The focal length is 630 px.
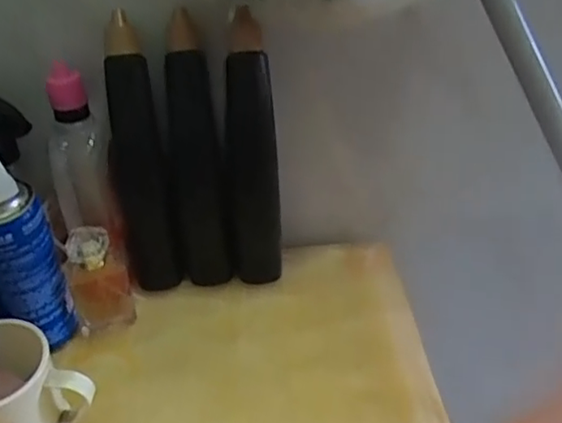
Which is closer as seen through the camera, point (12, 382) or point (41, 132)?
point (12, 382)

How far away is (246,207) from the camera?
0.598 metres

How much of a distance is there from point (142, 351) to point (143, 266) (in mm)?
91

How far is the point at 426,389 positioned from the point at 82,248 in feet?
1.058

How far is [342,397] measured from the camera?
52.9cm

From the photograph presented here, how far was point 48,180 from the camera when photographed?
0.574m

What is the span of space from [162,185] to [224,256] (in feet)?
0.315

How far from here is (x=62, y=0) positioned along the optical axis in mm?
559

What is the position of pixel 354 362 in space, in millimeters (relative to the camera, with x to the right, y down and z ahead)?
(66, 135, 567)

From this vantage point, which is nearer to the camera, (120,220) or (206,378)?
(206,378)

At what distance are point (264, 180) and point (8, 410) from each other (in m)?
0.280

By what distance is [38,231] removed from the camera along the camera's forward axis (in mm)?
510

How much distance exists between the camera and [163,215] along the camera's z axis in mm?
598

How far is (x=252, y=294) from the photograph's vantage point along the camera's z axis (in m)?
0.630

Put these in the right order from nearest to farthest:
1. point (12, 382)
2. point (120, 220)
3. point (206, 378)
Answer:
point (12, 382) → point (206, 378) → point (120, 220)

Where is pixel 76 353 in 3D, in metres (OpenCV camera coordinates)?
(-0.185, 0.128, 0.572)

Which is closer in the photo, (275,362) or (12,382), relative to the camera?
(12,382)

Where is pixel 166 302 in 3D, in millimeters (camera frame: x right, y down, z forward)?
(-113, 89, 620)

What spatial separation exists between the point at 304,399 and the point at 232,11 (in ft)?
1.079

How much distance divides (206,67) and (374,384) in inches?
12.06

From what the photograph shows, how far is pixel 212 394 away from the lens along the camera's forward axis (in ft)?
1.732

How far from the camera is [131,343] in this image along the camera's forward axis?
0.578 m

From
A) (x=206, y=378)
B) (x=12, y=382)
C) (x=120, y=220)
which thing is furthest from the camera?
(x=120, y=220)
